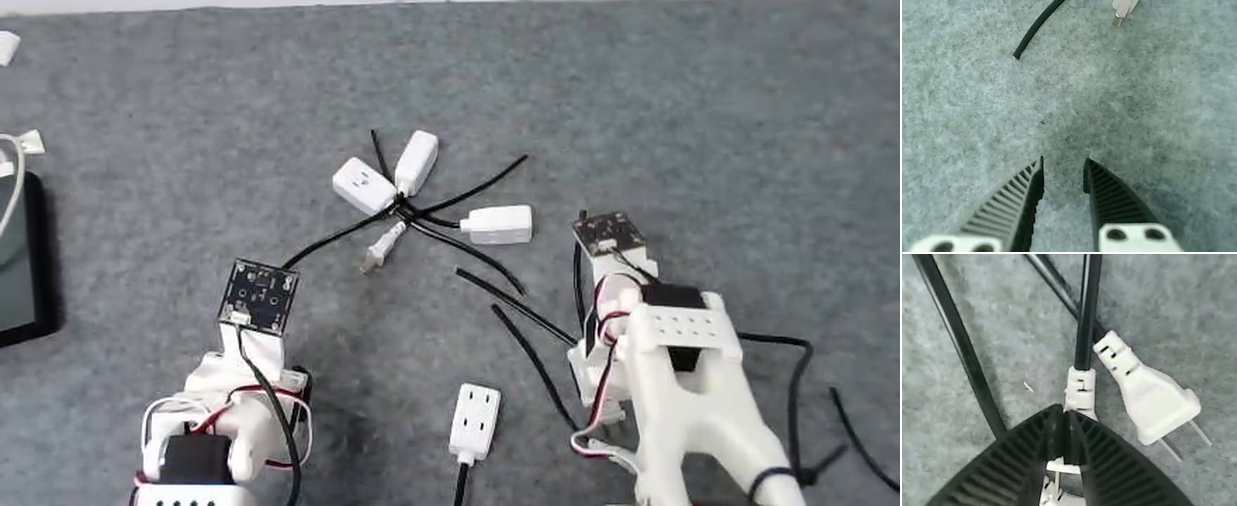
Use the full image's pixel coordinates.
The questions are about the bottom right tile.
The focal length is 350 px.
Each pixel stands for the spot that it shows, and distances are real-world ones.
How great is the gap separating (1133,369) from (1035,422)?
0.037 m

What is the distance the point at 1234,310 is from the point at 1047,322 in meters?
0.060

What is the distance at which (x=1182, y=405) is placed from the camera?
0.112 meters

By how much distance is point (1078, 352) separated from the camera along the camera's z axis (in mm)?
117

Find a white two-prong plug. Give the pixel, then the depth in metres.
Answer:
[1079, 386], 0.122 metres

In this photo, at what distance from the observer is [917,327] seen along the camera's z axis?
0.118m

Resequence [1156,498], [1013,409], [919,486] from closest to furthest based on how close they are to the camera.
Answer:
1. [1156,498]
2. [1013,409]
3. [919,486]

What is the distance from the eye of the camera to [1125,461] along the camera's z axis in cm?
10.1

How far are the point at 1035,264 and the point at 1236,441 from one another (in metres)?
0.097

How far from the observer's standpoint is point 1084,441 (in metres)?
0.111

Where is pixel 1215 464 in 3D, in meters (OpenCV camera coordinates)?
(0.057, 0.033, 0.138)

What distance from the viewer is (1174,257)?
10.1 cm

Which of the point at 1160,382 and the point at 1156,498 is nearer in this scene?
the point at 1156,498

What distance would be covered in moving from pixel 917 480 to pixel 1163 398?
4.19 inches

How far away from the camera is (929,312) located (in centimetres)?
11.5

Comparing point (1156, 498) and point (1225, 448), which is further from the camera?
point (1225, 448)

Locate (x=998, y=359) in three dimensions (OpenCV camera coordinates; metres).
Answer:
(-0.024, -0.007, 0.121)

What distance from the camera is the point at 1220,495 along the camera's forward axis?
145 mm
